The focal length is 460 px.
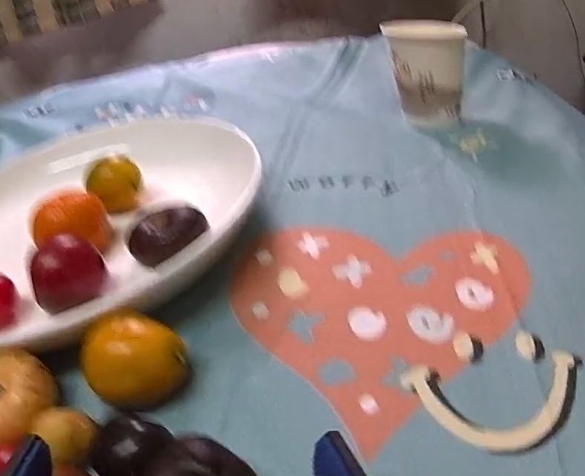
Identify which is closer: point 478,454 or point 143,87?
point 478,454

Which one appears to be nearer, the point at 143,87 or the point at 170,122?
the point at 170,122

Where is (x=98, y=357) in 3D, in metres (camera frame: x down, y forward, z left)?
(0.046, 0.163, 0.075)

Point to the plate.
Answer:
(228,194)

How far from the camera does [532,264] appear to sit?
22.5cm

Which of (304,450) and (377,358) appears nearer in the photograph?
(304,450)

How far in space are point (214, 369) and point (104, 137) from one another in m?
0.26

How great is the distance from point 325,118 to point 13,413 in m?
0.34

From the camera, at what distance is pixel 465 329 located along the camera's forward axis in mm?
197

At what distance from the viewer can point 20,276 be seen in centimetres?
25.0

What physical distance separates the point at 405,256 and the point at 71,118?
0.44 meters

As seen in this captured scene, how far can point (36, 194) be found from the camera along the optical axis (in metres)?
0.34

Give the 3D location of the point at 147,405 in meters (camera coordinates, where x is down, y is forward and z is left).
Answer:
(0.069, 0.174, 0.059)

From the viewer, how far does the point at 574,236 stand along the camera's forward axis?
237 millimetres

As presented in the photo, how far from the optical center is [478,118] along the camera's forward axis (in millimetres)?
370

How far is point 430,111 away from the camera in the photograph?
365 mm

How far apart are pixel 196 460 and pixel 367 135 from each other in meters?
0.30

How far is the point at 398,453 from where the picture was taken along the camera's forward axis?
152mm
